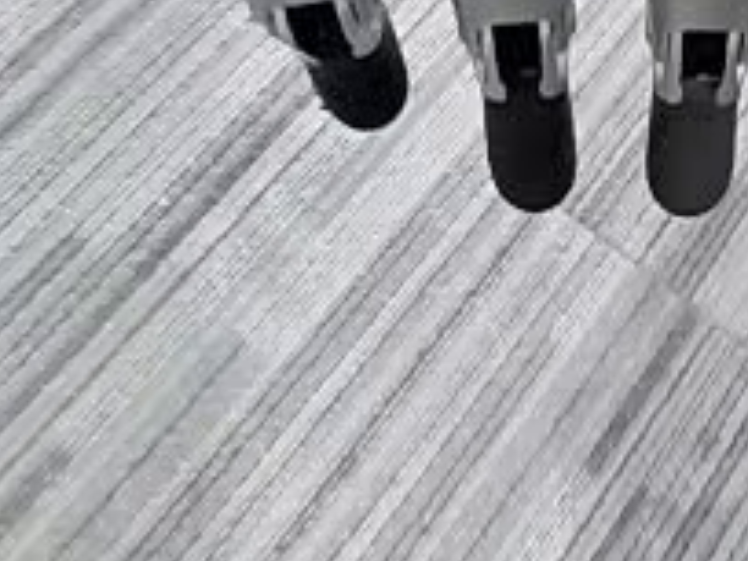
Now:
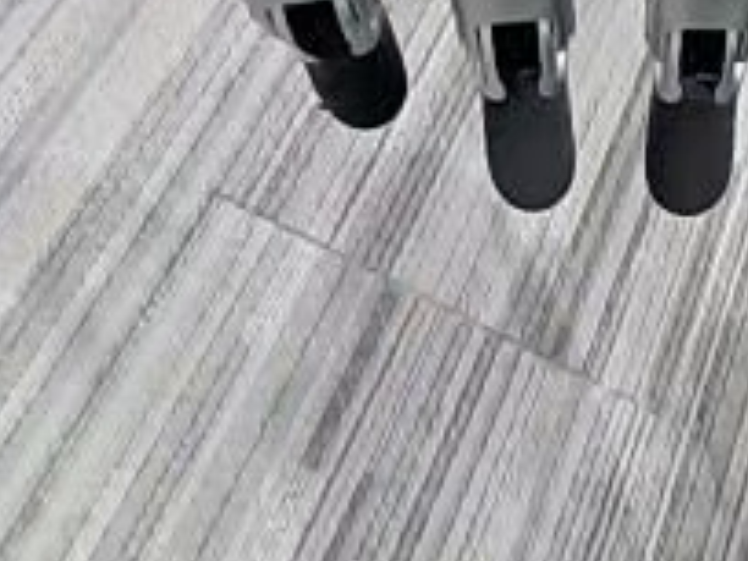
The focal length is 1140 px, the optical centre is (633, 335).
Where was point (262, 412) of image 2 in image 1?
[558, 411]
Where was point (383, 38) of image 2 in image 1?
on the gripper
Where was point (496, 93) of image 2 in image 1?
on the gripper
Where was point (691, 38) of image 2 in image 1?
on the gripper
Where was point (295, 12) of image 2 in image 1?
on the gripper
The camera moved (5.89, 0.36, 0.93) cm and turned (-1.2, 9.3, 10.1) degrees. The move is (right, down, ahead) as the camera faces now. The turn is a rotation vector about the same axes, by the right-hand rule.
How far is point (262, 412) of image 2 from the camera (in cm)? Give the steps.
In image 1: (558, 411)
Lens distortion: small
Corrected for the turn = (558, 411) rotated by (1.2, -9.3, -10.1) degrees = (383, 417)
Shift in x = 383 - 262 = 121 px
Pixels from centre = 383 - 633 = -250 px
Depth = (focal length * move right - pixels from centre * move ahead) / shift = (1140 * 5.89 - (-250) * 0.93) / 121 = (6714.6 - (-232.5)) / 121 = 6947.1 / 121 = 57.4 cm
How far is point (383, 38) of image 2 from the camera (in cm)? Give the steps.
In image 1: it moves with the camera, so can't triangulate
Estimated depth ~ 15.7 cm
